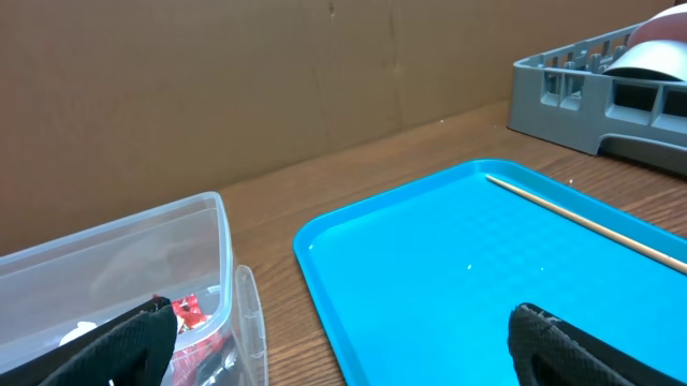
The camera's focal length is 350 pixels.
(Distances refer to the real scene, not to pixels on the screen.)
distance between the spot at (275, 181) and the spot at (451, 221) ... 30.2 centimeters
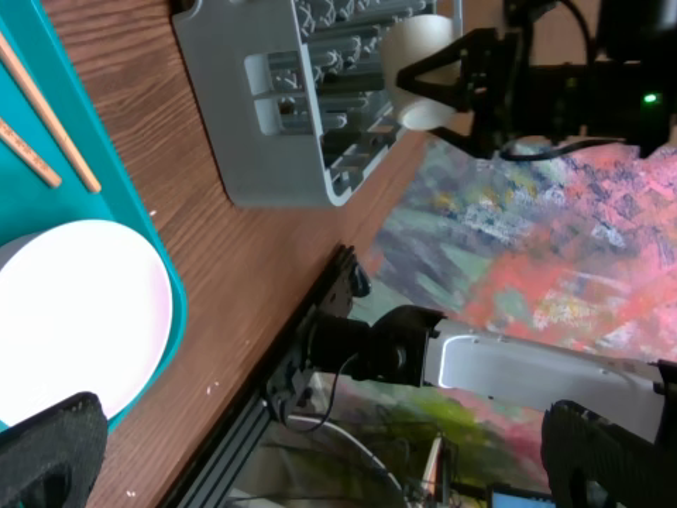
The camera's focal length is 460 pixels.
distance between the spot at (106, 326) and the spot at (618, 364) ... 41.4 centimeters
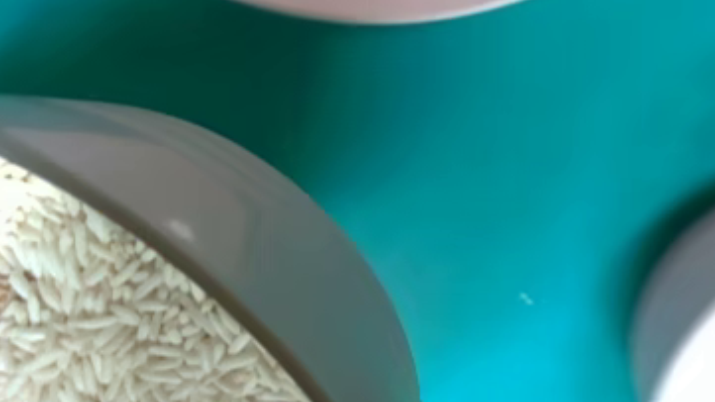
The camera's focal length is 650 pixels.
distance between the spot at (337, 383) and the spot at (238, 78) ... 11.0 centimeters
